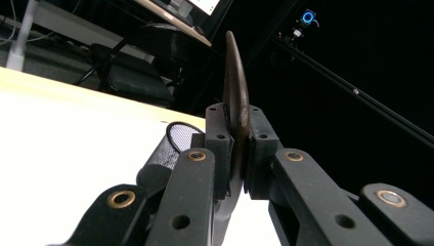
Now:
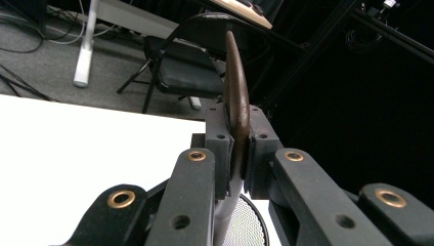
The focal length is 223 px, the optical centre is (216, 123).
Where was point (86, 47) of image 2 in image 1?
[17, 52]
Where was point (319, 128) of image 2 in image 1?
hidden
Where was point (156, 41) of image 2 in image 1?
[102, 49]
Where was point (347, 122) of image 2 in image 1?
[275, 125]
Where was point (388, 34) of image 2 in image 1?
[298, 56]
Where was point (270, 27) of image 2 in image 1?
[210, 45]
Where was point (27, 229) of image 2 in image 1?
[29, 150]
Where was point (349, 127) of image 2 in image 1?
[276, 129]
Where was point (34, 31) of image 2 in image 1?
out of view
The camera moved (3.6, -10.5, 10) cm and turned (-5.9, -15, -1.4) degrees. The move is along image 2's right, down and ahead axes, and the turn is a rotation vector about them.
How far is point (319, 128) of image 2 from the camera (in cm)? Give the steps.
Match in image 1: hidden, so can't triangulate
Depth ≈ 125.5 cm
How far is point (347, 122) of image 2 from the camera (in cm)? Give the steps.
Match in image 1: (275, 125)
Lens distortion: small
With the camera's turn undone = (275, 125) rotated by (5.9, 15, 1.4) degrees = (345, 103)
Parallax in y = 103 - 122 = -19 px
Pixels from centre = 103 - 123 = -20 px
Depth = (focal length · move down - pixels from centre · move ahead) / parallax = (223 · (-10.5) - (-20) · 10) / (-19) = (-2341.5 - (-200)) / (-19) = -2141.5 / (-19) = 112.7 cm
